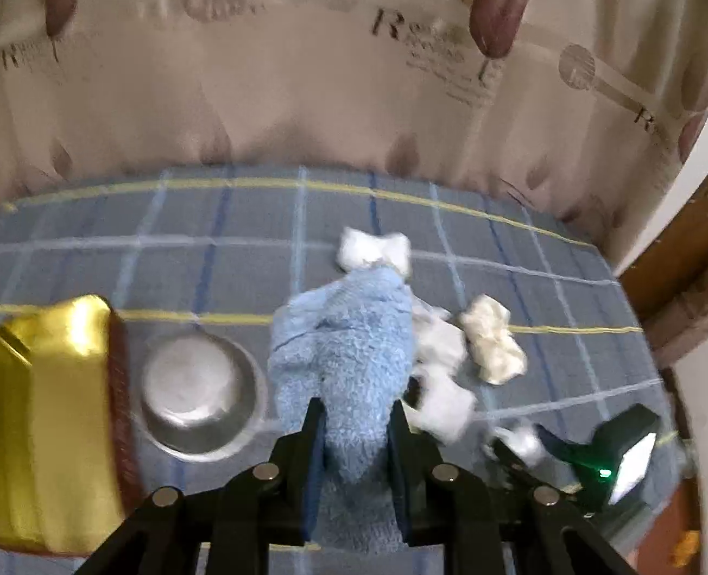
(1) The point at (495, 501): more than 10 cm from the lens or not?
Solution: no
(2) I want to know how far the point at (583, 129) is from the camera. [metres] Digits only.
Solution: 0.438
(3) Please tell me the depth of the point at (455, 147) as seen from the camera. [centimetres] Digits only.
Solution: 47.2
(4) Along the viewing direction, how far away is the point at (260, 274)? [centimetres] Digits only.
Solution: 36.6
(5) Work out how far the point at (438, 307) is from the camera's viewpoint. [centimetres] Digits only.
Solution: 39.3
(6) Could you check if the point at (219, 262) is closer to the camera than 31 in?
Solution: yes
